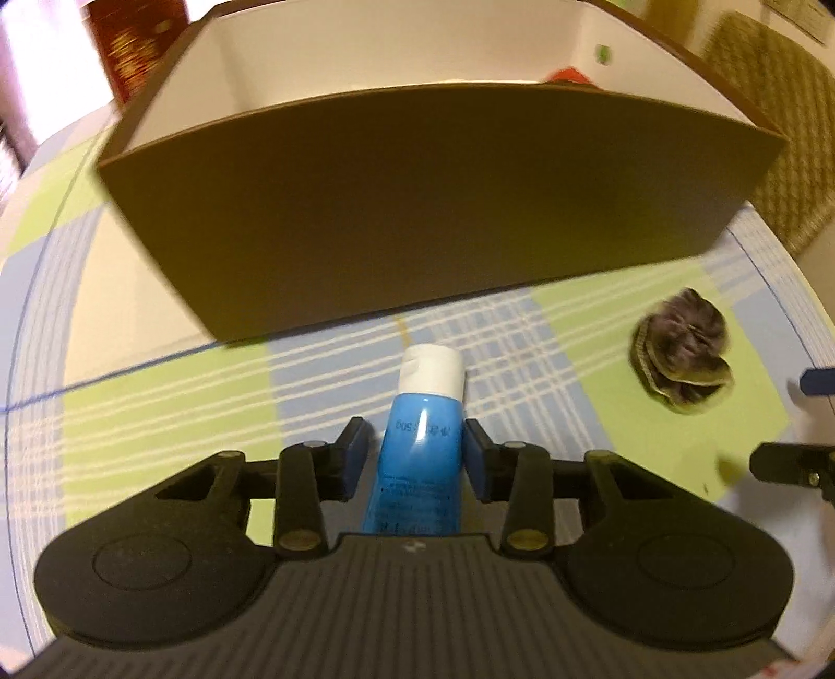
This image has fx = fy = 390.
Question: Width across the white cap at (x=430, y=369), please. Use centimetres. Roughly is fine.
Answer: 3 centimeters

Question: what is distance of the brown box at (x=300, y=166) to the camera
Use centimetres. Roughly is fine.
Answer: 11 centimeters

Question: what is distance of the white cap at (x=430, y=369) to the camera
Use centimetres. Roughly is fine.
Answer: 15 centimeters

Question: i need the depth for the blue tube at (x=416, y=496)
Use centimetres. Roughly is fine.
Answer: 13 centimeters

